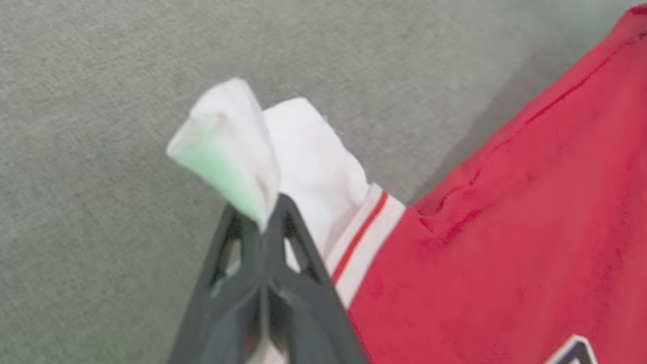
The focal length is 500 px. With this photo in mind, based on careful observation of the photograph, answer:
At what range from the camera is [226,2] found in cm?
28.0

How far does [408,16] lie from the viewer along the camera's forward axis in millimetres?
326

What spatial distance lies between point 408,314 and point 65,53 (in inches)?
7.72

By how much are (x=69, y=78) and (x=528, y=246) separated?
0.754 feet

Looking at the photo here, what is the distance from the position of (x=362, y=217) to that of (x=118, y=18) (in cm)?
16.1

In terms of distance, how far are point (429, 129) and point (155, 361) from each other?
0.180 m

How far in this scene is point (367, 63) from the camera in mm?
292

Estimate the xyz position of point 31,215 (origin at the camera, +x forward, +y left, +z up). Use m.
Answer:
(0.186, 0.113, -0.013)

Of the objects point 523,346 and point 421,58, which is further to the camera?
point 421,58

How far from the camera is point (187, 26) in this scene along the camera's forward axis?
260mm

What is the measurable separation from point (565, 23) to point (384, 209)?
253 mm

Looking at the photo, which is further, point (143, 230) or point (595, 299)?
point (595, 299)

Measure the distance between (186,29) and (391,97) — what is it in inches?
4.68

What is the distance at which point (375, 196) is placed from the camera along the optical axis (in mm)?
230

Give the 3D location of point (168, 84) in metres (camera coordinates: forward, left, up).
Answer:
(0.239, 0.076, 0.048)

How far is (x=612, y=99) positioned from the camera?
295 mm

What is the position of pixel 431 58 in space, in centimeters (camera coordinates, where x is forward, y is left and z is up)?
(31.3, -6.5, 7.6)

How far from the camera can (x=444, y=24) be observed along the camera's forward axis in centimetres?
33.5

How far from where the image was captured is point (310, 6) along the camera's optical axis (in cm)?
30.1

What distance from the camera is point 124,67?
23.5 centimetres

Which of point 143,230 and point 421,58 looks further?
point 421,58
